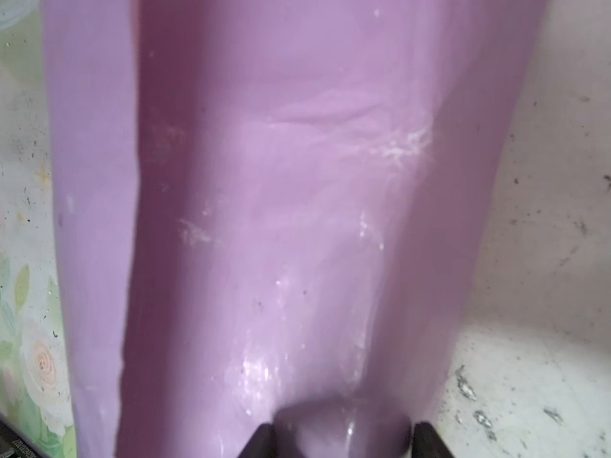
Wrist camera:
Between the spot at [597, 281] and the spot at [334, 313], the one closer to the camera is the spot at [334, 313].
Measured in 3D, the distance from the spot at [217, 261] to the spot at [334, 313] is 3 centimetres.
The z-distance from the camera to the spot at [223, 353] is 9 centimetres.
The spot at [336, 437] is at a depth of 8 centimetres.
